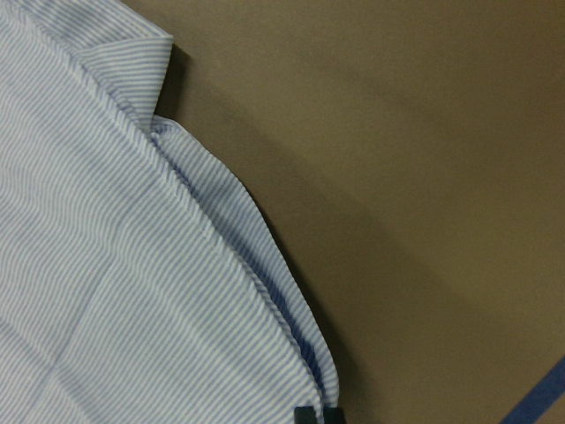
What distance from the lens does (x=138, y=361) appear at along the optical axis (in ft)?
0.624

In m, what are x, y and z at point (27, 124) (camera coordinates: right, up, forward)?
(-0.124, 0.042, 0.197)

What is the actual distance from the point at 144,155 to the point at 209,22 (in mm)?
70

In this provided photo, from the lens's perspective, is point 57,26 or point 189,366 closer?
point 189,366

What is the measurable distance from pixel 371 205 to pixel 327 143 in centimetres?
3.4

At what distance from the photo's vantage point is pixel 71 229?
0.198m

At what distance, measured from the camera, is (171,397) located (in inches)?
7.23

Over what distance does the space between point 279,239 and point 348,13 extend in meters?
0.105

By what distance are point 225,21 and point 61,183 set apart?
0.354 ft

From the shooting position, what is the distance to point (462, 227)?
0.174m

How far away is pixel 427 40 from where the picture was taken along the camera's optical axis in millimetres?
172

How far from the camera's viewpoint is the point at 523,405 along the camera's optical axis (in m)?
0.173

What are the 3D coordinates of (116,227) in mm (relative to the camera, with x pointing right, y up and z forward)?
(-75, -8, 184)

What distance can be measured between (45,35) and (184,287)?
14.0 centimetres

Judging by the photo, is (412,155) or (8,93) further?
(8,93)

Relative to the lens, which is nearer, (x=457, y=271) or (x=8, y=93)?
(x=457, y=271)

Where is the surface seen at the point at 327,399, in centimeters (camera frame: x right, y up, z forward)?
(1.8, -7.6, 16.4)

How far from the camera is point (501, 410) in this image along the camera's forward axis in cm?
17.5

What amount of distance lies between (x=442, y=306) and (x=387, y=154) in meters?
0.071

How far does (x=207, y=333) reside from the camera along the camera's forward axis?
6.86 inches

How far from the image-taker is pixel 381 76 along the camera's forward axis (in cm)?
17.7
